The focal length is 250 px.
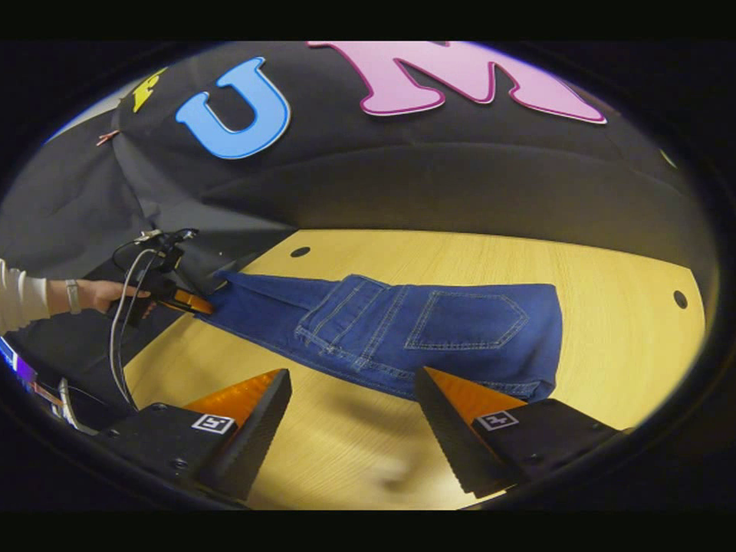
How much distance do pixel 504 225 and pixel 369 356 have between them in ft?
1.069

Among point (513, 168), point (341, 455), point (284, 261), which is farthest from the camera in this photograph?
point (284, 261)

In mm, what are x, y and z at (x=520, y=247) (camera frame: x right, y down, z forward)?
(273, -59, 376)

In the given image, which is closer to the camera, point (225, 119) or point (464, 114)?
point (464, 114)

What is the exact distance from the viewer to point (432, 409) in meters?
0.109

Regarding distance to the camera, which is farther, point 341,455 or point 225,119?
point 225,119

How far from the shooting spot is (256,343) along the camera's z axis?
352 mm

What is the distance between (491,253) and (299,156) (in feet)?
1.330

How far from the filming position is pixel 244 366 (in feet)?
1.041

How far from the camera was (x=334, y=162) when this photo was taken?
399 mm

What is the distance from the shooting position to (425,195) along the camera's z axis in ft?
1.277

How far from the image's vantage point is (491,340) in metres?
0.241

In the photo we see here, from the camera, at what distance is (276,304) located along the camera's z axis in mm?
407

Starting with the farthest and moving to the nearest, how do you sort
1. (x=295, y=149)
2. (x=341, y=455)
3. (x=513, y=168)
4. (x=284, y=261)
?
(x=284, y=261)
(x=295, y=149)
(x=513, y=168)
(x=341, y=455)

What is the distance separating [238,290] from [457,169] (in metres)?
0.506

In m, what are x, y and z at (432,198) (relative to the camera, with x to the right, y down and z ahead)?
(0.112, -0.149, 0.388)

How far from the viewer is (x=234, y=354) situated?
0.343m

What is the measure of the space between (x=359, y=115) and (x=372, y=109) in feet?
0.098

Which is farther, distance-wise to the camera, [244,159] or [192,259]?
[192,259]

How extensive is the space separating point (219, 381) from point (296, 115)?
0.518 meters

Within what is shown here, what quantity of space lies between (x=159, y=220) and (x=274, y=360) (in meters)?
0.805

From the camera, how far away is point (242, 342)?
0.364m

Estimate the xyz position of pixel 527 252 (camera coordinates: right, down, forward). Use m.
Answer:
(0.276, -0.047, 0.359)
